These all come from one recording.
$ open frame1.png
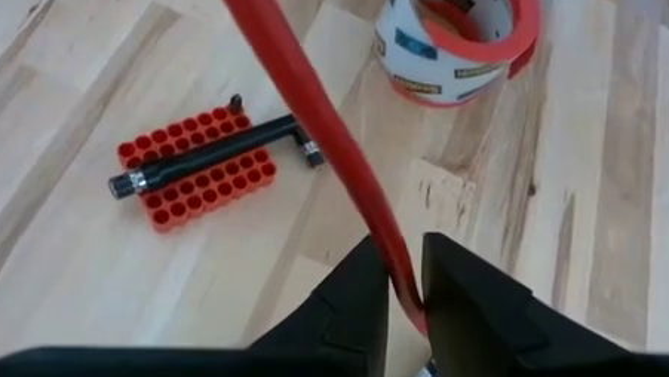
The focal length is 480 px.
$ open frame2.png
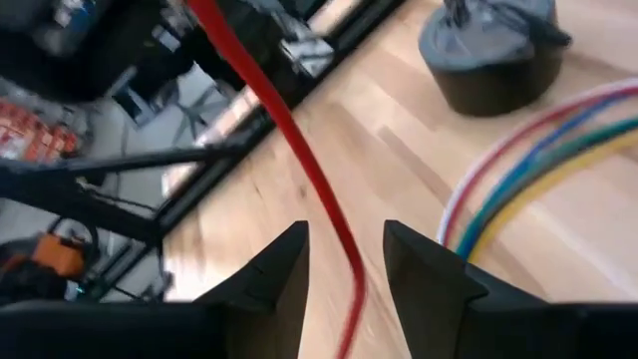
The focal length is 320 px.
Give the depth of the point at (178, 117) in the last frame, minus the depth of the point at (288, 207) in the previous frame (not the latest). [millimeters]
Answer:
2436 millimeters
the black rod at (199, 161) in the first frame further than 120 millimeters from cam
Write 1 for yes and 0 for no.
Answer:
1
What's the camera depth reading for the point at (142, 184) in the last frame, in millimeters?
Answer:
2784 millimeters
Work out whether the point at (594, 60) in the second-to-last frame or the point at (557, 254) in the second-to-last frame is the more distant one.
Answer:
the point at (594, 60) in the second-to-last frame
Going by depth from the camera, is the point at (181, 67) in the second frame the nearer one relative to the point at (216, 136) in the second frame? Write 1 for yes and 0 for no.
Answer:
0
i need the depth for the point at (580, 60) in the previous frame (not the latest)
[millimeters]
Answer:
353 millimeters
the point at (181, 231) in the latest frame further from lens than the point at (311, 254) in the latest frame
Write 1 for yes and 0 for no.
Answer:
1
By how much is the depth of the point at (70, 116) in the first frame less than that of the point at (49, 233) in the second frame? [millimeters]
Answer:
2345 millimeters
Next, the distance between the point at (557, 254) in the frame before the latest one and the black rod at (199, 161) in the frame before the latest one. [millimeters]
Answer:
215 millimeters
